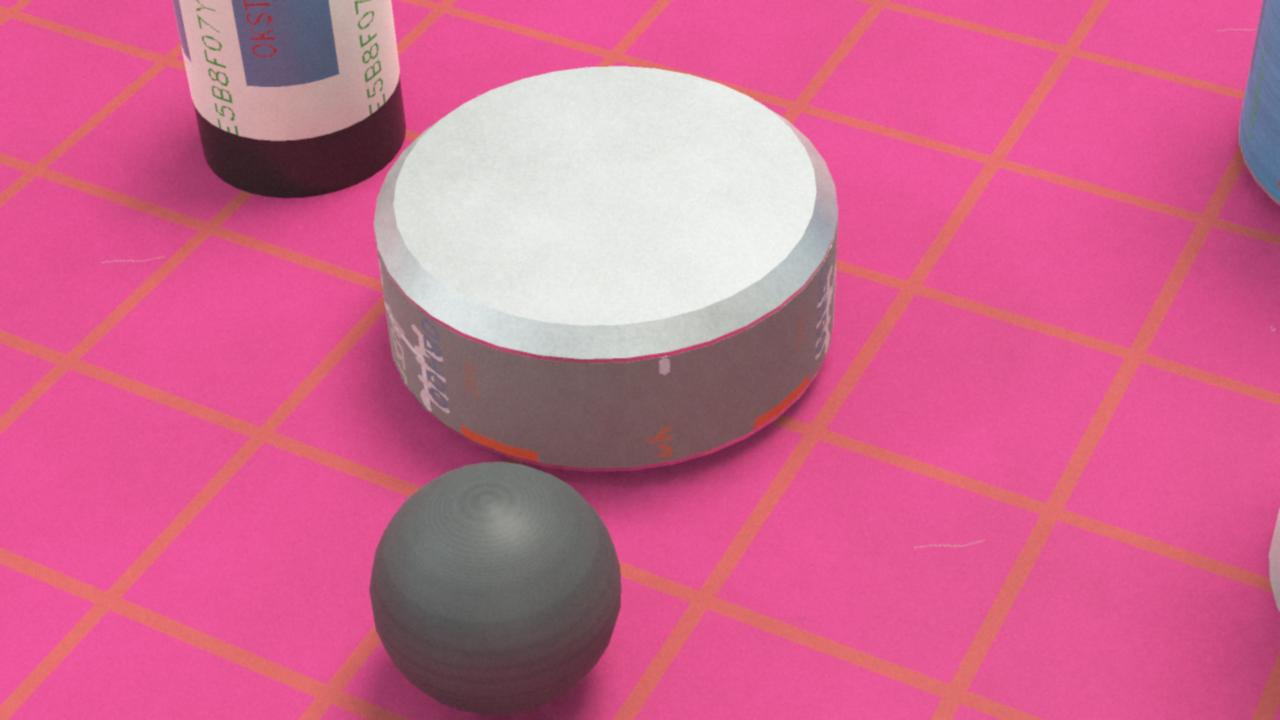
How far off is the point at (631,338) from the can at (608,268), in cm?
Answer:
1.7
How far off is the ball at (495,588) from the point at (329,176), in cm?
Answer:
15.3
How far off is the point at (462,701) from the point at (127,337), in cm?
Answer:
12.7
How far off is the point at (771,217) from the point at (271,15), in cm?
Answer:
11.0
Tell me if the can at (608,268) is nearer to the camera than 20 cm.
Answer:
no
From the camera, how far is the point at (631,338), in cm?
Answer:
36.8
